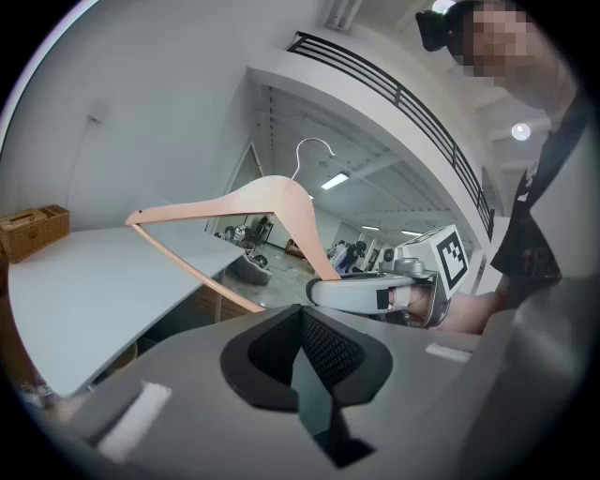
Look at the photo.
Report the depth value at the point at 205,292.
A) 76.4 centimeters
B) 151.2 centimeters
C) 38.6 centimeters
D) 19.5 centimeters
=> B) 151.2 centimeters
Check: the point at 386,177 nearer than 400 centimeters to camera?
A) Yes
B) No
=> A) Yes
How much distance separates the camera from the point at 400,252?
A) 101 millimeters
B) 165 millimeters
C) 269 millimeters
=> B) 165 millimeters
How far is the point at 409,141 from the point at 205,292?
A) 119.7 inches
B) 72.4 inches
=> A) 119.7 inches
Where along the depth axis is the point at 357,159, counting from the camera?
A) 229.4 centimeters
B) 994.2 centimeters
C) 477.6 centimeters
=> A) 229.4 centimeters
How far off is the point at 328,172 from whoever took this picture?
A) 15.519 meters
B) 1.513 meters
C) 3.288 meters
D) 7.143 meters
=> C) 3.288 meters
